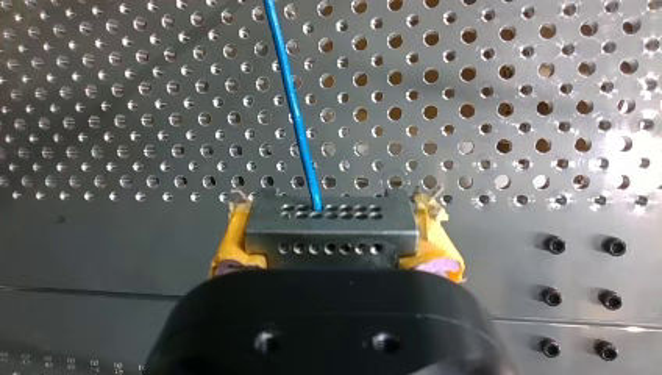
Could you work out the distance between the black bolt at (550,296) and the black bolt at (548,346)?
about 1.1 inches
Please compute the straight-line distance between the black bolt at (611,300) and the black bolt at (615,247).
about 1.2 inches
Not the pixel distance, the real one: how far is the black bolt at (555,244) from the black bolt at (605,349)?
about 2.6 inches
